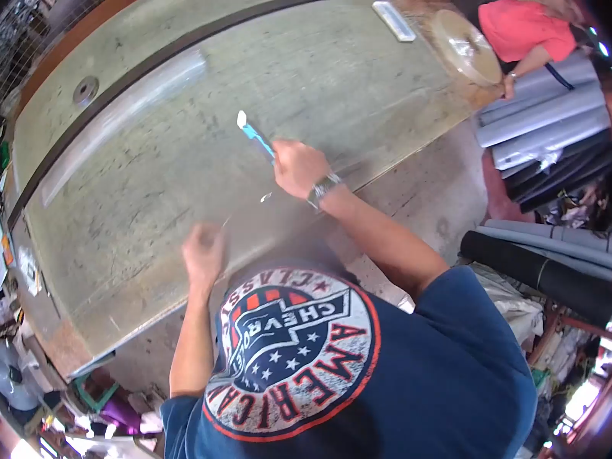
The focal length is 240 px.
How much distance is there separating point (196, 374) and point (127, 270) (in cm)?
29.8

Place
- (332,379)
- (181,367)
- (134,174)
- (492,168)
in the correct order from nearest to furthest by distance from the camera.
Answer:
(332,379) < (181,367) < (134,174) < (492,168)

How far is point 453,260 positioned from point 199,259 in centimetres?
183.8

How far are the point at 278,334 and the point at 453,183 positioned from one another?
1.713 m

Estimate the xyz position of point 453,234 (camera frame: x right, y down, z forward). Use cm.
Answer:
(112.2, 3.9, 152.9)

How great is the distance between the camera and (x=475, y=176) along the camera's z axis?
59.79 inches

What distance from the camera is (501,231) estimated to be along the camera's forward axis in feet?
4.557

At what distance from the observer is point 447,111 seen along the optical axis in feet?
1.831

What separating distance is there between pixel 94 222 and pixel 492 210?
2472 mm

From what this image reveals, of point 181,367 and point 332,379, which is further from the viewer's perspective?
point 181,367

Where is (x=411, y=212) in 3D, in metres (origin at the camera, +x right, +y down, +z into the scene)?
(0.690, -0.105, 1.424)

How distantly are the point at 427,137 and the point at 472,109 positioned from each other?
0.980 ft

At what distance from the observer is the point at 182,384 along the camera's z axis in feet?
1.036

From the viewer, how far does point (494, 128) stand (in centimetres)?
144.6

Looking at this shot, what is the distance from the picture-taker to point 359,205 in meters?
0.336

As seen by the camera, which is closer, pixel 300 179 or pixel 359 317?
pixel 359 317

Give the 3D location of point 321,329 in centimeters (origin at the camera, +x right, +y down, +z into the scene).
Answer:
(1.7, 10.5, 23.2)

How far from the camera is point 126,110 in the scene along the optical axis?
39.7 centimetres

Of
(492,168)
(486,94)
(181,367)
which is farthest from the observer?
(492,168)

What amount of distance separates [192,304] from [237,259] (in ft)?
0.483

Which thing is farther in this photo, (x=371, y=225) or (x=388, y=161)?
(x=388, y=161)

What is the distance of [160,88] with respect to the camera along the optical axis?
0.416m

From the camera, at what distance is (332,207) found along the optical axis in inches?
13.46
